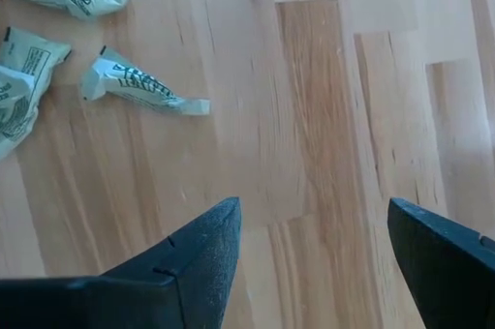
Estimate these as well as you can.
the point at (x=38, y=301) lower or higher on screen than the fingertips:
Lower
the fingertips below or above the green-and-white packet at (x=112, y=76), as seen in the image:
Below
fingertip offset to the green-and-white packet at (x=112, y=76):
Left: 87 mm, up: 40 mm and forward: 44 mm
